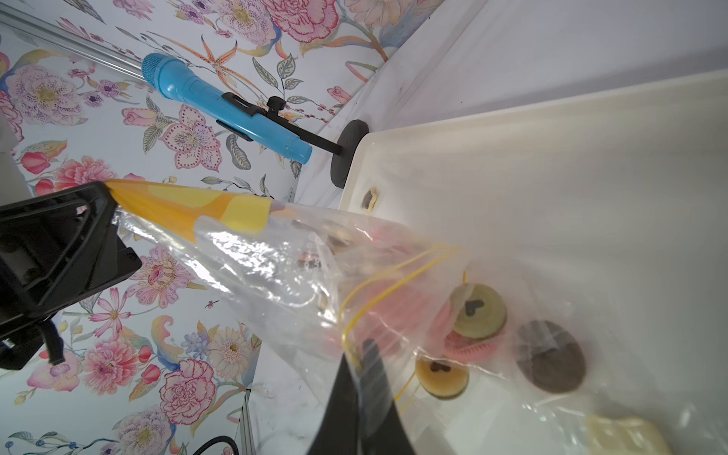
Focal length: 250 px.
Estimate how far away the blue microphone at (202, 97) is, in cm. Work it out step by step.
Real size ≈ 23.4 cm
Opposite edges: (143, 59), (305, 163)
Size in pixels = √((305 - 143)² + (163 - 59)²) = 193 px
Distance from the camera = focal length · real size / size in pixels = 250 · 23.4 / 193 = 30.3 cm
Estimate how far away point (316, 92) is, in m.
0.581
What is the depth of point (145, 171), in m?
0.656
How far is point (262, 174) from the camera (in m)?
0.785
